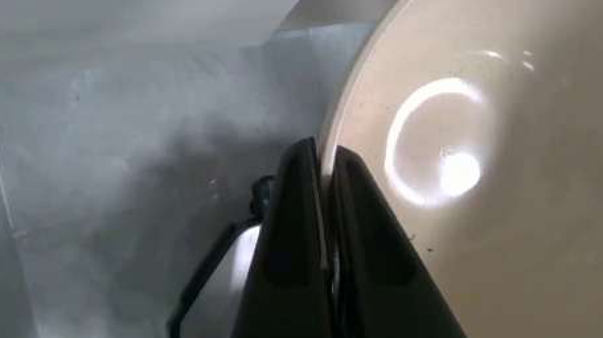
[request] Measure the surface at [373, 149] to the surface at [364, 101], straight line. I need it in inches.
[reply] 1.0 inches
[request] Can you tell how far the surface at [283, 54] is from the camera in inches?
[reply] 28.7 inches
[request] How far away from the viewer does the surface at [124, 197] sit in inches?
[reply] 26.8 inches
